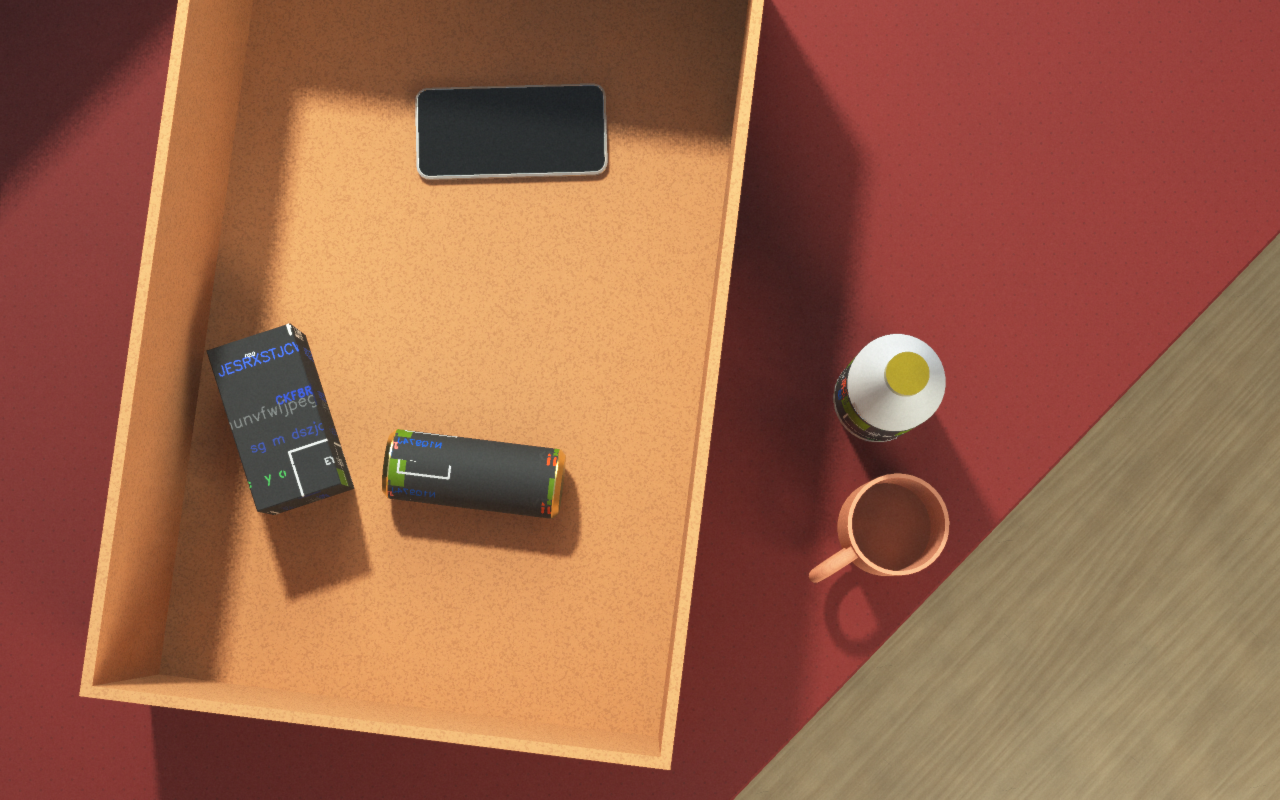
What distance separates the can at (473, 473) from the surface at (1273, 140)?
0.67m

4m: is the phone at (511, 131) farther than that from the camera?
no

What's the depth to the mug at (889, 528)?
1.79m

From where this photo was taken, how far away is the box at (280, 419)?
1.72m

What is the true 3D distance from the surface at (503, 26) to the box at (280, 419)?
0.36m

